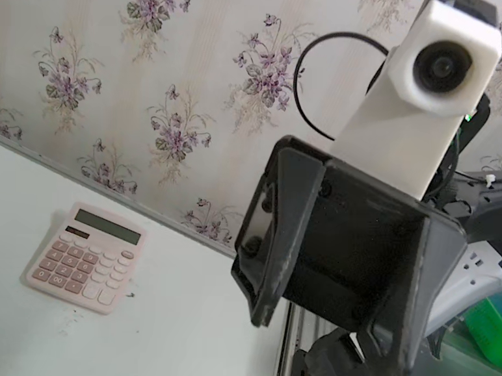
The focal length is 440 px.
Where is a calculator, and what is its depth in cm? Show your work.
Location: (84, 265)
Endpoints: (49, 241), (131, 274)
Apparent span = sqrt((131 - 49)^2 + (274 - 241)^2) = 88 px
True span ≈ 12.0 cm
Depth = focal length * true span / apparent span = 440 * 12.0 / 88 = 60.0 cm
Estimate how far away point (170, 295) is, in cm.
66.3
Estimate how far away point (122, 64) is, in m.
0.748
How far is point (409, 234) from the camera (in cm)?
19.5
